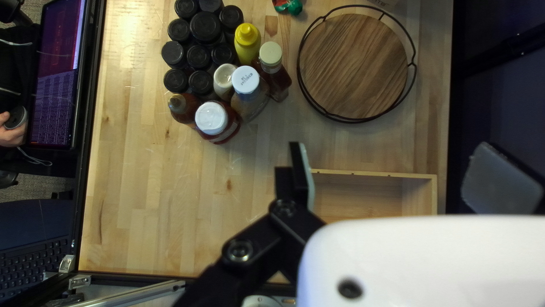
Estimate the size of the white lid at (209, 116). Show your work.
True span ≈ 5.5 cm
Edges: (199, 106), (223, 130)
Span in pixels = √((223 − 199)² + (130 − 106)²) = 34 px
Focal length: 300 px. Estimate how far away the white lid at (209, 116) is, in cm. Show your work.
Depth = focal length × true span / span in pixels = 300 × 5.5 / 34 = 48.5 cm
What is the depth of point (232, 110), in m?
0.540
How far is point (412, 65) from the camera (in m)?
0.641
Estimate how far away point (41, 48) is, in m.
0.729
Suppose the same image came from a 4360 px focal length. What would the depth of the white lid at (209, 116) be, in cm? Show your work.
Depth = focal length × true span / span in pixels = 4360 × 5.5 / 34 = 705.3 cm
